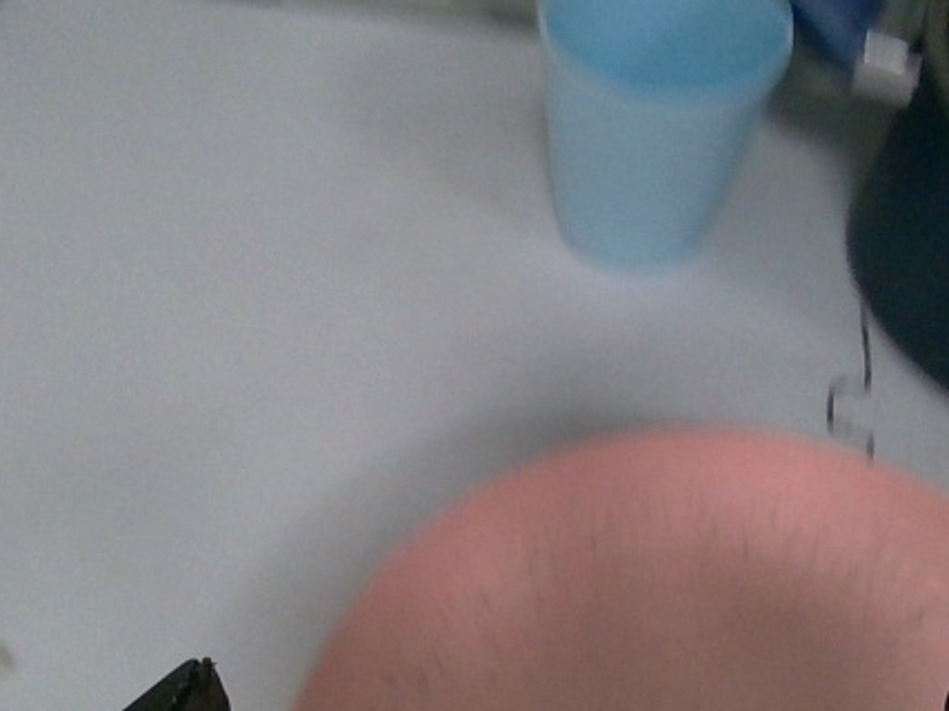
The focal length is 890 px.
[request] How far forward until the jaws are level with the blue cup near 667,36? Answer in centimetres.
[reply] About 25.5 cm.
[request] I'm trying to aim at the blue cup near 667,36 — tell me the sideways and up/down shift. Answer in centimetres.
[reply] Right: 5.3 cm, up: 5.1 cm.
